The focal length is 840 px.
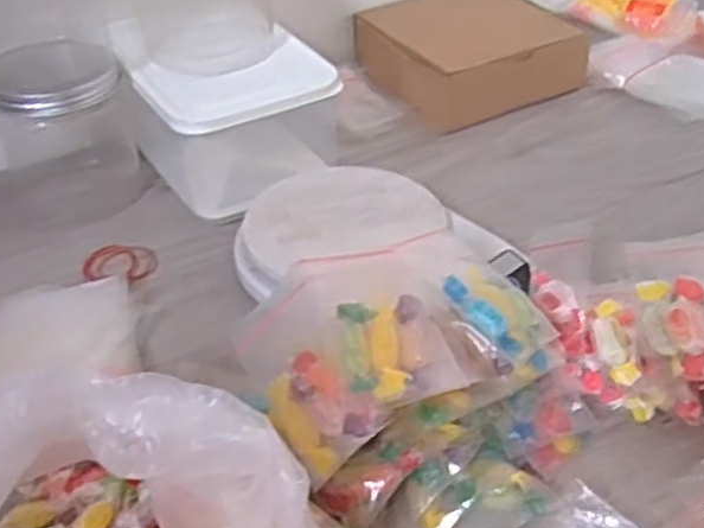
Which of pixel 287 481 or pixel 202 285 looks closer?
pixel 287 481

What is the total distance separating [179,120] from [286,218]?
0.318 feet

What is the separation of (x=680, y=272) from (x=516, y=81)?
0.28 meters

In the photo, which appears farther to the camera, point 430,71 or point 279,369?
point 430,71

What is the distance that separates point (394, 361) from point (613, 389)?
15.5cm

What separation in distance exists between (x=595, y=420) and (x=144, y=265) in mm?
321

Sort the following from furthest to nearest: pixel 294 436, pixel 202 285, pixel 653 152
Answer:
pixel 653 152 > pixel 202 285 > pixel 294 436

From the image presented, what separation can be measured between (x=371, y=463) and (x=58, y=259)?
0.30m

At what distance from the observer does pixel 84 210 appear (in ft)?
2.07

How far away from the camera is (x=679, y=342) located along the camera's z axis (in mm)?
439

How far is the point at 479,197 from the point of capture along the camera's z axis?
25.31 inches

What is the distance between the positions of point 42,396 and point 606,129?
0.54m

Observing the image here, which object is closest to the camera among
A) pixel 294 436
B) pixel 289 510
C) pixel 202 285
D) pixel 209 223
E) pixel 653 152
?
pixel 289 510

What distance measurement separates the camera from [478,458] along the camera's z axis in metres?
0.42

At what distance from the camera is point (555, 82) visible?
2.354ft

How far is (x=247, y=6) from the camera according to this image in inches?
25.34

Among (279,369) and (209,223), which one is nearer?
(279,369)

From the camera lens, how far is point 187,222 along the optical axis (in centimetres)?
62.9

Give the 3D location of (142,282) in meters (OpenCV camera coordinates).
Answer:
(-0.138, 0.013, 0.570)

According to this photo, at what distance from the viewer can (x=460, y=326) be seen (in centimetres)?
41.1

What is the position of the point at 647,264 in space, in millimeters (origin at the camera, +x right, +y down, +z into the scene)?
(174, 0, 478)

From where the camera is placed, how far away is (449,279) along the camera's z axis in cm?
41.6

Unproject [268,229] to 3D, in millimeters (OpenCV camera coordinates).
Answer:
(-54, -22, 554)
